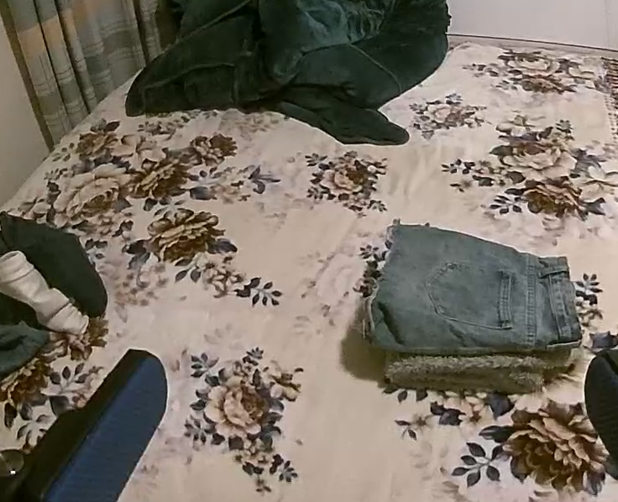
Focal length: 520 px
**Depth estimate for the spot at [5, 148], please.**
From where the picture was taken, the spot at [5, 148] is about 151 centimeters away.

**Depth estimate for the spot at [111, 5], please.**
From where the picture was taken, the spot at [111, 5] is about 174 centimeters away.

**Depth estimate for the spot at [387, 340], please.**
From where the picture was taken, the spot at [387, 340] is about 75 centimeters away.

**Depth estimate for the spot at [473, 185], please.**
From where the picture was taken, the spot at [473, 185] is about 112 centimeters away.

**Depth estimate for the spot at [79, 388], please.**
From where the picture was taken, the spot at [79, 388] is about 85 centimeters away.

**Depth estimate for the spot at [379, 450], please.**
From where the picture was taken, the spot at [379, 450] is about 73 centimeters away.

